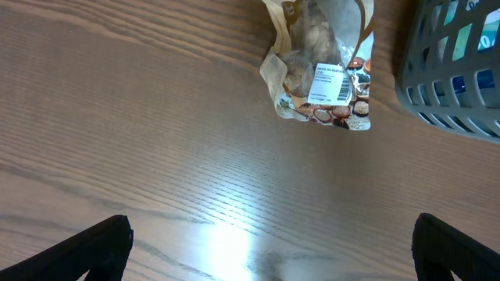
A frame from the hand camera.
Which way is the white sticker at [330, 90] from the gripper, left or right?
right
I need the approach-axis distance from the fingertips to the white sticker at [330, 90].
7.2 in
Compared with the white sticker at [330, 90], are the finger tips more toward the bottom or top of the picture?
bottom
